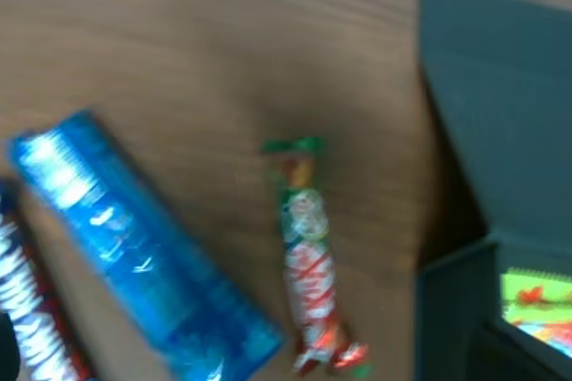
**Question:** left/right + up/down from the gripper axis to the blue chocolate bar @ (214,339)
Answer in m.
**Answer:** Move the gripper 0.010 metres to the left and 0.106 metres down.

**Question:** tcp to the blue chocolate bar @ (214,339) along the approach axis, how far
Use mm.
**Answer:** 104 millimetres along the approach axis.

